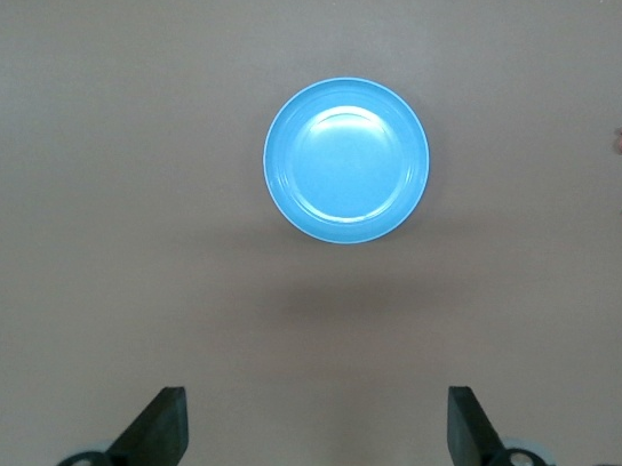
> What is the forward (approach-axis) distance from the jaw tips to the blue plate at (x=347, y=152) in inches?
15.2 inches
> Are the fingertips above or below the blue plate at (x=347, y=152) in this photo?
below
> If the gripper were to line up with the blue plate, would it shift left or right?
right
